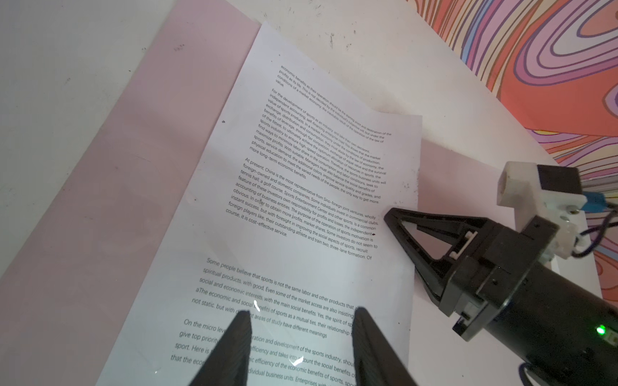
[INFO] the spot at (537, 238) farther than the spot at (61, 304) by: 2 cm.
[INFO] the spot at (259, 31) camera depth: 24 cm.
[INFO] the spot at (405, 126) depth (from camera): 33 cm.
